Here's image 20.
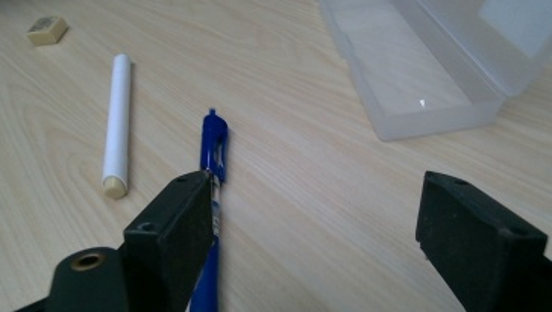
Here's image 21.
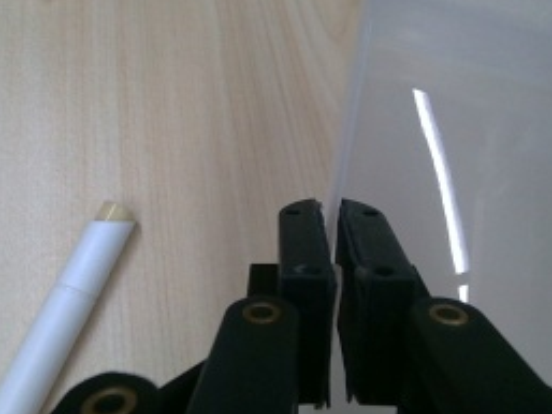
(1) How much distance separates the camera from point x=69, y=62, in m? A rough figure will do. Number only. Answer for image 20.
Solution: 0.29
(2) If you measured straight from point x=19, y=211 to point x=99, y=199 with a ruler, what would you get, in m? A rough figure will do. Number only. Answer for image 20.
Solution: 0.05
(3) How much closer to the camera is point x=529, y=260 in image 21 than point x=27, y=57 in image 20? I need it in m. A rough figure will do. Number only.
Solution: 0.14
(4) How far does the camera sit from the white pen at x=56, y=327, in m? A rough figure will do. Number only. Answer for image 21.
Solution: 0.13
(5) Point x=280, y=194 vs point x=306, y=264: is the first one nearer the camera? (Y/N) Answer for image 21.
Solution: N
